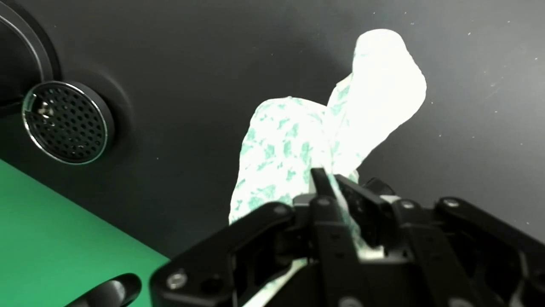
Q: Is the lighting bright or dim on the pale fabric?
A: Bright
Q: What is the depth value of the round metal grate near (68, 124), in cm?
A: Approx. 33.3 cm
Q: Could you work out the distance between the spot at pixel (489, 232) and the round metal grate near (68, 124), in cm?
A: Approx. 37.4 cm
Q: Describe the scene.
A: A black gripper reaches in from the bottom over a white fabric item with a green pattern, lying on a dark surface. A round, perforated metal piece is at the left, and a bright green area fills the lower-left corner.
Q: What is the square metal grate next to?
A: The metal grate is round, not square.
